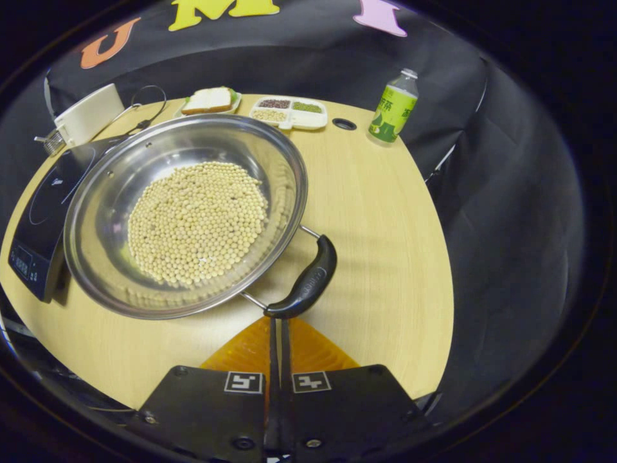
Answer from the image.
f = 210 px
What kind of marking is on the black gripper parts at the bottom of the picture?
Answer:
Black and white square markers
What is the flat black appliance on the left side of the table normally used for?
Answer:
Heating or cooking food
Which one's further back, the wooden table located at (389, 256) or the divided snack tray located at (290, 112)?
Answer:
divided snack tray
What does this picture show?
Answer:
A robot gripper is at the handle of a metal pan holding many small pale round beans, on a light wooden table with a bottle, a divided tray and a sandwich behind it.
